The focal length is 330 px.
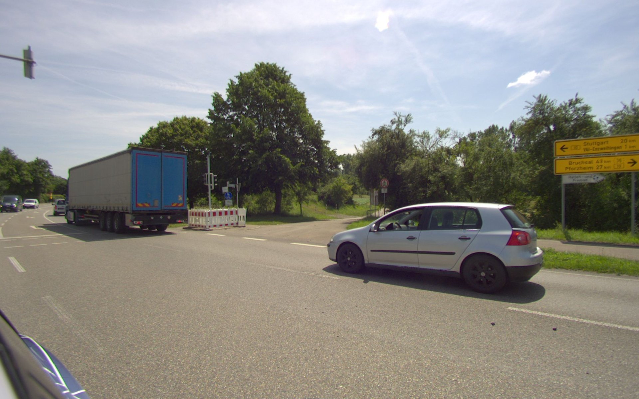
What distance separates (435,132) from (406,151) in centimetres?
275

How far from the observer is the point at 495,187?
1597cm

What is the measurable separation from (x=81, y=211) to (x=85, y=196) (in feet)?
16.6

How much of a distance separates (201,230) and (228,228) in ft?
5.14

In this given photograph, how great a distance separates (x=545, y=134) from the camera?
62.8 feet

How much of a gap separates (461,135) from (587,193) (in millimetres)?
6710

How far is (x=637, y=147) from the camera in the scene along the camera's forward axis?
11.1 m

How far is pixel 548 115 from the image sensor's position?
17439 millimetres

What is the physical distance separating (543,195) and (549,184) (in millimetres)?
1663

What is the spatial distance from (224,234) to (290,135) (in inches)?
656

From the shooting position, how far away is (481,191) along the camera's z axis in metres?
17.4

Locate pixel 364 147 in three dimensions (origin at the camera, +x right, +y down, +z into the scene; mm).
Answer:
(3522, -3490, 23232)

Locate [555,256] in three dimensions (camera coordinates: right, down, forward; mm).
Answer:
(3453, 810, 4752)

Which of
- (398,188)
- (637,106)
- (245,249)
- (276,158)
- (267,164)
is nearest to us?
(245,249)

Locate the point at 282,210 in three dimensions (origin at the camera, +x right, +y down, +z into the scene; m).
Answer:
(-3.55, 1.33, 37.04)

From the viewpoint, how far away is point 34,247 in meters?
11.9

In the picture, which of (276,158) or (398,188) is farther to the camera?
(276,158)

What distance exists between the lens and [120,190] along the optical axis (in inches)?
623

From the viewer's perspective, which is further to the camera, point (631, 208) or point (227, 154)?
point (227, 154)

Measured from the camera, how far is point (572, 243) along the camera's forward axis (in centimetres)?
473

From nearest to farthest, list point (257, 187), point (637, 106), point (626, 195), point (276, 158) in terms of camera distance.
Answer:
point (626, 195) → point (637, 106) → point (276, 158) → point (257, 187)

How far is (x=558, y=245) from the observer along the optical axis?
4817 millimetres

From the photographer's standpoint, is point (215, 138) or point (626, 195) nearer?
point (626, 195)
